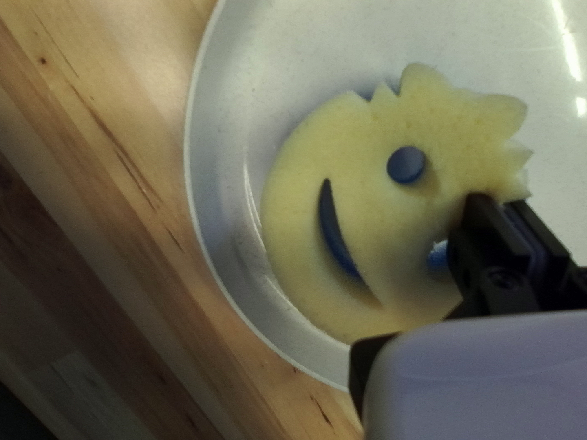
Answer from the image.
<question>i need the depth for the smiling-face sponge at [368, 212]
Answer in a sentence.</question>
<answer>The depth of the smiling-face sponge at [368, 212] is 15.4 centimetres.</answer>
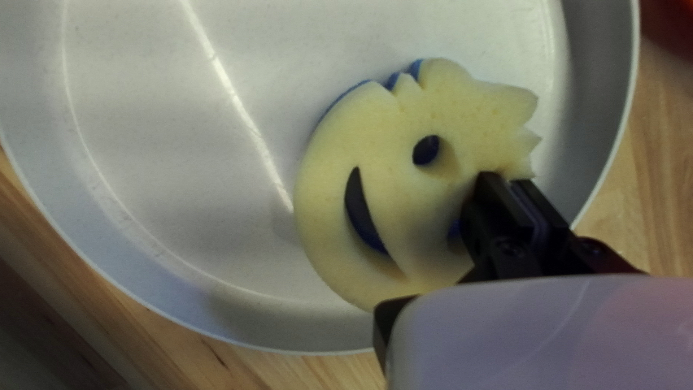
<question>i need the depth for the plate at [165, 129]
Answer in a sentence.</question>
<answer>The depth of the plate at [165, 129] is 17.4 centimetres.</answer>
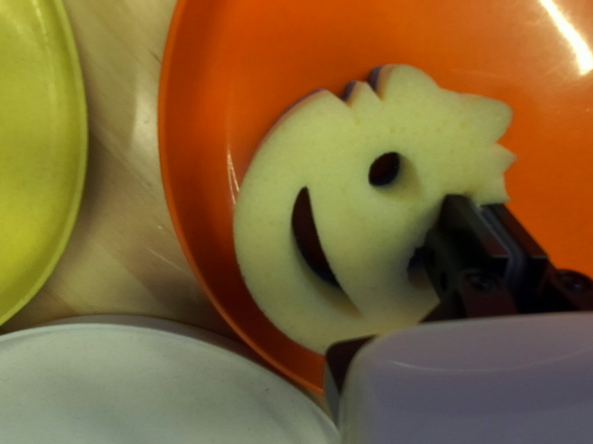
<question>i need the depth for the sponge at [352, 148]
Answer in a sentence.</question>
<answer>The depth of the sponge at [352, 148] is 14.7 centimetres.</answer>
